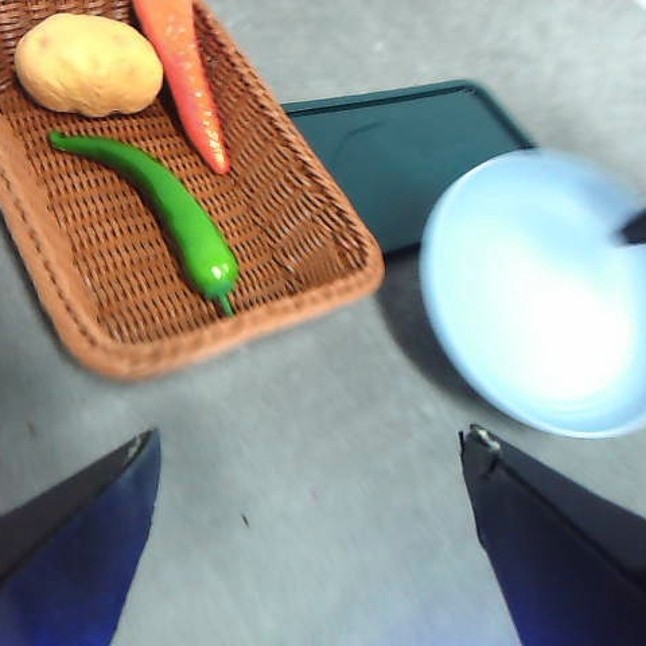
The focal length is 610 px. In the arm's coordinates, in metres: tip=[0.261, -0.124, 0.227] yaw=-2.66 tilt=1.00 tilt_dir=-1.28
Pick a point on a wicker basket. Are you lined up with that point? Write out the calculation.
Wicker basket: pixel (76, 310)
Going straight down, the gripper lands at: (195, 622)
Gap right in the picture ≈ -0.078 m
Gap up in the picture ≈ 0.121 m
Picture right, in the arm's axes = (cos(yaw), sin(yaw)) = (cos(-2.66), sin(-2.66)) = (-0.886, -0.463)
Picture up, in the arm's axes = (-sin(yaw), cos(yaw)) = (0.463, -0.886)
Move = gap right · picture right + gap up · picture up = -0.078 · (-0.886, -0.463) + 0.121 · (0.463, -0.886) = (0.125, -0.071) m
New position = tip + move = (0.261, -0.124) + (0.125, -0.071) = (0.386, -0.195) m
Distance to move = √(0.125² + (-0.071)²) = 0.144 m
Lined up (within 0.02 m)? 0.144 ≥ 0.02, so no
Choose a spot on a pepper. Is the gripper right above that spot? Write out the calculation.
Pepper: pixel (164, 205)
Going straight down, the gripper lands at: (195, 622)
Gap right in the picture ≈ -0.048 m
Gap up in the picture ≈ 0.225 m
Picture right, in the arm's axes = (cos(yaw), sin(yaw)) = (cos(-2.66), sin(-2.66)) = (-0.886, -0.463)
Picture up, in the arm's axes = (-sin(yaw), cos(yaw)) = (0.463, -0.886)
Move = gap right · picture right + gap up · picture up = -0.048 · (-0.886, -0.463) + 0.225 · (0.463, -0.886) = (0.147, -0.177) m
New position = tip + move = (0.261, -0.124) + (0.147, -0.177) = (0.408, -0.301) m
Distance to move = √(0.147² + (-0.177)²) = 0.230 m
Lined up (within 0.02 m)? 0.230 ≥ 0.02, so no
